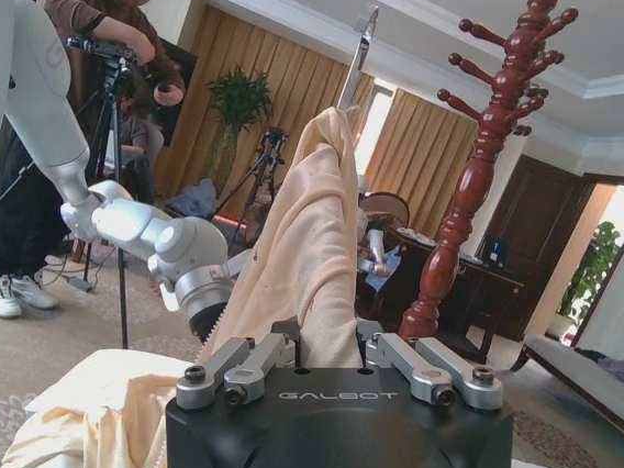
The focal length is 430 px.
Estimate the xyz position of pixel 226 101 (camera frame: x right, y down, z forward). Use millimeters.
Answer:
(-893, -1390, 4478)

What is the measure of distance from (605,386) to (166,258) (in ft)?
11.585

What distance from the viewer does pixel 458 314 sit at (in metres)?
3.963

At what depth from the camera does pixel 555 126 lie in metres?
4.808

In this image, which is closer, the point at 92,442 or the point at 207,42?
the point at 92,442

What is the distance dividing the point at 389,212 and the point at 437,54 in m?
1.772

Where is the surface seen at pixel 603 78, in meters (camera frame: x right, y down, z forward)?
(2.445, -1.305, 3.614)

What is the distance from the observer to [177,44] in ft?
13.480

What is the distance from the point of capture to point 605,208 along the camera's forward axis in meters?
4.653

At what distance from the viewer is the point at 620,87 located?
135.65 inches

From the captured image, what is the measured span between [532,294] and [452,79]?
8.607ft

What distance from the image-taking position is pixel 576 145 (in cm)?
490.2

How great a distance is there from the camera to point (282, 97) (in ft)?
15.935

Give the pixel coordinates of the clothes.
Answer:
(298, 241)

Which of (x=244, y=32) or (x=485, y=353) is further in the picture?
(x=244, y=32)

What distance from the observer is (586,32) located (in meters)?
3.013

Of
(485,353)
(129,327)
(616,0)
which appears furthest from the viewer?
(485,353)

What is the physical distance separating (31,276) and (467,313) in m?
3.431
